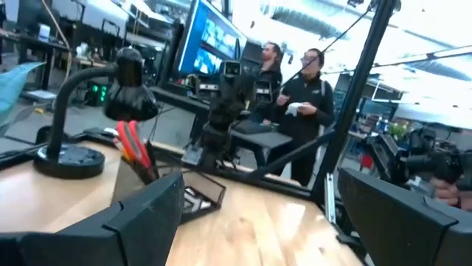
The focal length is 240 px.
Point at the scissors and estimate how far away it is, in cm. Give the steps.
Pixel: (135, 152)
Edge pixels: (124, 121), (139, 163)
Size in pixels = √((139 - 124)² + (163 - 121)²) = 45 px
Actual size ≈ 7.5 cm
Distance = focal length · actual size / size in pixels = 240 · 7.5 / 45 = 40.0 cm
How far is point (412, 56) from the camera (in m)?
3.913
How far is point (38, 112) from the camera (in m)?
3.314
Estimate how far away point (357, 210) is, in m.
0.092
